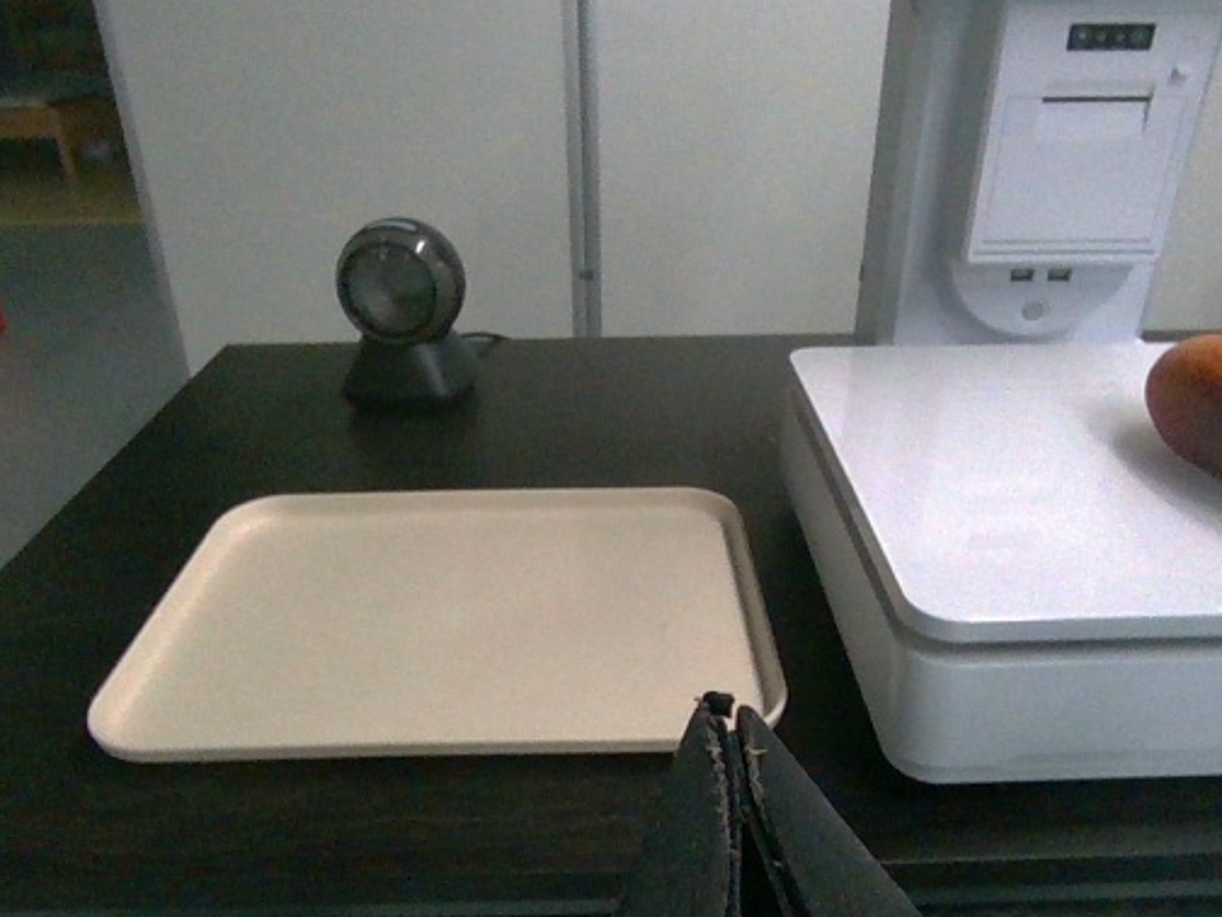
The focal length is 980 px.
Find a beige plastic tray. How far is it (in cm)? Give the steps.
Position in the image: (469, 622)
Edge pixels: (142, 630), (765, 616)
Size in the image = √((765 - 142)² + (630 - 616)²) = 623 px
True size ≈ 30.2 cm
Depth = focal length × true size / size in the image = 980 × 30.2 / 623 = 47.5 cm
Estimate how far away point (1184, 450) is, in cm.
42.8
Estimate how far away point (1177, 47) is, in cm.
53.6
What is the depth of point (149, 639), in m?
0.466
